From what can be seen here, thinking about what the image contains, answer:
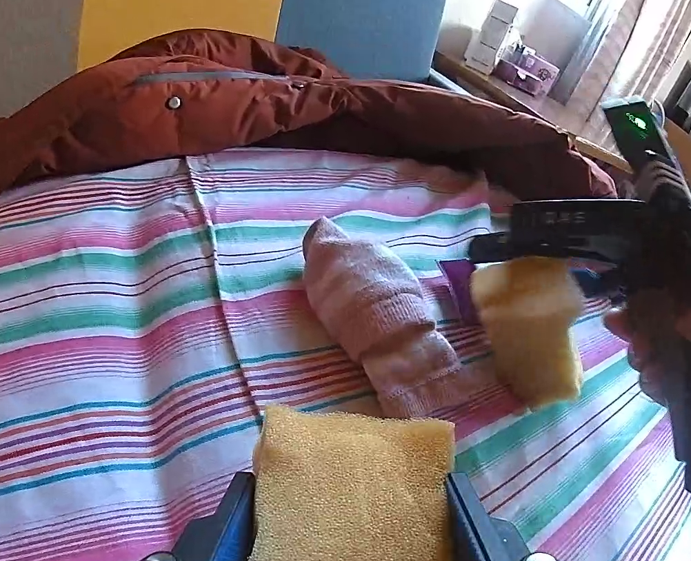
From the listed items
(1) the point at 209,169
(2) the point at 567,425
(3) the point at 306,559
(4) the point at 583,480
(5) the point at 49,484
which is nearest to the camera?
(3) the point at 306,559

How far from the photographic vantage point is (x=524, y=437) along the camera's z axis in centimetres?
20.9

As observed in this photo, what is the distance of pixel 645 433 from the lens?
0.798 ft

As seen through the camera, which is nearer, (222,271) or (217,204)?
(222,271)

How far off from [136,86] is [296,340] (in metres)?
0.213

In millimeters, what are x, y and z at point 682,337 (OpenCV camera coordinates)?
(163, 18, 158)

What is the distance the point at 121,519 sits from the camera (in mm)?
126

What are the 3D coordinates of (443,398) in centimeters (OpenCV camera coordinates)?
(4.7, 5.5, 19.3)

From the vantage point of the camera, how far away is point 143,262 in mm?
233

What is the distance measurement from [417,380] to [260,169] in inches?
8.66

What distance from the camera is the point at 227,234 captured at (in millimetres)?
255

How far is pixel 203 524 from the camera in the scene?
0.080 meters

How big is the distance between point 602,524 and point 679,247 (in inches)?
6.06

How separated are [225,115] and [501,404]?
0.931 ft

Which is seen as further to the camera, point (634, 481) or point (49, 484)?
point (634, 481)

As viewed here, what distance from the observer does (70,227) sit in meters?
0.229

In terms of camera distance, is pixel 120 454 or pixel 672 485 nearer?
pixel 120 454

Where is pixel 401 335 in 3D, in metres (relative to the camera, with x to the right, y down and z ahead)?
(0.025, 0.025, 0.192)

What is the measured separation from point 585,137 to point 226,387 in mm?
1159

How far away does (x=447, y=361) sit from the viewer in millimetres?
195

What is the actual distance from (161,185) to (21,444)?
203 mm

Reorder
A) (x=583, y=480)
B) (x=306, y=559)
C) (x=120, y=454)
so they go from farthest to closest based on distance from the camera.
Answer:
(x=583, y=480)
(x=120, y=454)
(x=306, y=559)

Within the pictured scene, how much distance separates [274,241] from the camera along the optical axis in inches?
10.41
